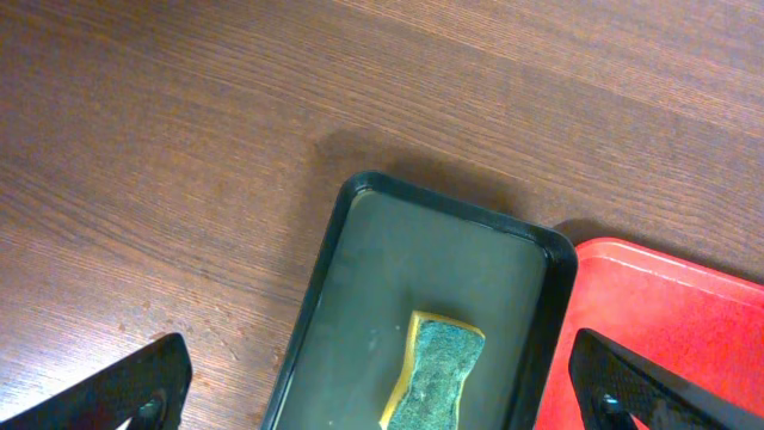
Which direction, left or right, aligns the end effector with the red tray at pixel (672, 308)? -> right
Which way should I jog the tool to line it up with the sponge, left or right? -> right
Please estimate how far the sponge lies ahead of the gripper tips along its pointing axis. (in centimetres) A rough figure will do. Digits only. -> 15
Quick check: fingertips to the red tray, along the approach axis, how far? (in centimetres) A rough figure will do. Digits only. -> 19
